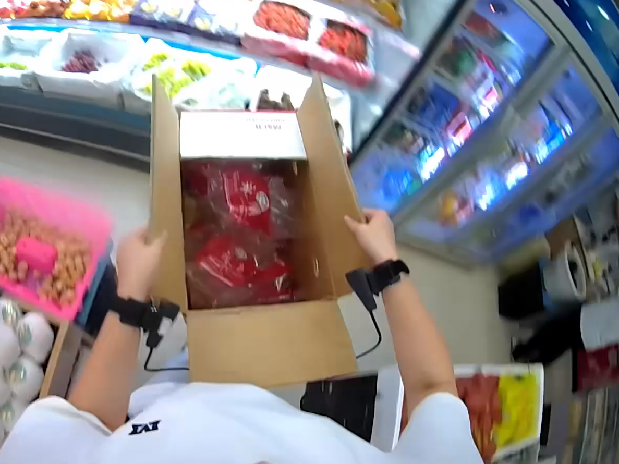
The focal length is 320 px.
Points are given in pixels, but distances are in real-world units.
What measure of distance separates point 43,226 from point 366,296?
844mm

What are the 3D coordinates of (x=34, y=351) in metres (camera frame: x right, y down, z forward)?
(-0.579, 0.277, 0.468)

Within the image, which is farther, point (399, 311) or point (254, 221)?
point (254, 221)

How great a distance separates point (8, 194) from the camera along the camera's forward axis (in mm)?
599

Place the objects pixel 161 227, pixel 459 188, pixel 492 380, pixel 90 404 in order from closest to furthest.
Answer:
pixel 90 404, pixel 161 227, pixel 492 380, pixel 459 188

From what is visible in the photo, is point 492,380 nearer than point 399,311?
No

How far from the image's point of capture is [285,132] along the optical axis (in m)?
0.736

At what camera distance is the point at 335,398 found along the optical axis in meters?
1.129

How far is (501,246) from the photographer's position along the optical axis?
6.710 ft

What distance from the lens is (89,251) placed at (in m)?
0.681

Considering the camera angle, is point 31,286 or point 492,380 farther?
point 492,380

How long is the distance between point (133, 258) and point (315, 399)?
1085 mm

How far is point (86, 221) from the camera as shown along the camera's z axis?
0.691 meters

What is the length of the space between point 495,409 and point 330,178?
940mm

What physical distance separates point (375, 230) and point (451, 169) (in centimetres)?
138.4

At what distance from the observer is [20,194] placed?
24.80 inches

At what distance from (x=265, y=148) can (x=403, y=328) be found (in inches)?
18.88

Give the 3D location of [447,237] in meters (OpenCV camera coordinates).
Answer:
(0.963, 0.041, 2.071)

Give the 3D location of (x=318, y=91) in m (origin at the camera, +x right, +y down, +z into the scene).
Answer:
(0.029, -0.294, 0.632)

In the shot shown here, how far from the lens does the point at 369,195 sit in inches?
72.79

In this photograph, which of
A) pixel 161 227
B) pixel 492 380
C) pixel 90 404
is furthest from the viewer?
pixel 492 380

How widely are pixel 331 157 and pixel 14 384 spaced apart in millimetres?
821

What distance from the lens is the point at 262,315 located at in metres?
0.557
